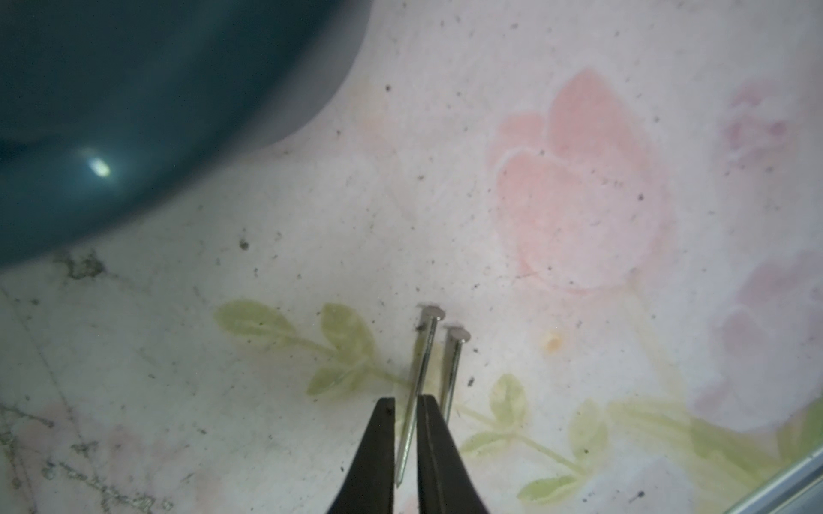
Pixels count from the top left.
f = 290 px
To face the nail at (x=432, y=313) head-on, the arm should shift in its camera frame up.
